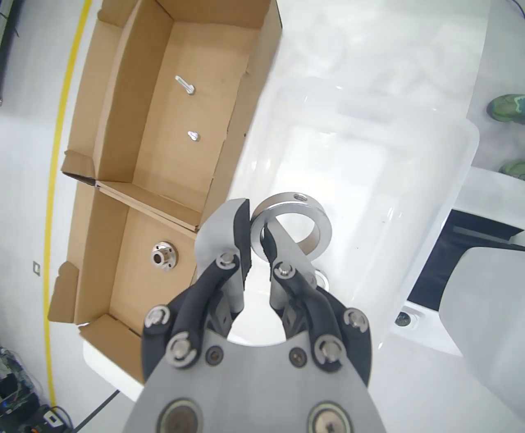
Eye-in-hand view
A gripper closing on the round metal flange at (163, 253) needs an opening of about 49 millimetres.
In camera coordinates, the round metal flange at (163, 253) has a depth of 353 millimetres.
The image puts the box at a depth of 372 millimetres.
